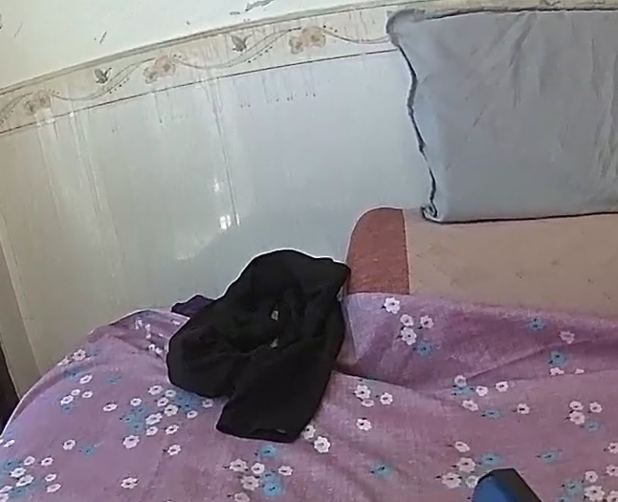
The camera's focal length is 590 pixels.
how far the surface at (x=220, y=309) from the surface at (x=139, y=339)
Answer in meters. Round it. That's roughly 0.19 m.
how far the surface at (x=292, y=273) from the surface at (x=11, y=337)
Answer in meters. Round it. That's roughly 0.77 m.
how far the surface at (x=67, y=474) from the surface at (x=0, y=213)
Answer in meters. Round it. That's roughly 0.80 m.
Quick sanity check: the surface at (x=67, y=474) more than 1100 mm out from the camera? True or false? false
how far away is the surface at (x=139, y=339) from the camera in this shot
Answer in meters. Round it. Close to 1.06 m.
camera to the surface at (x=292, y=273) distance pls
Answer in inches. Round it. Close to 38 in.
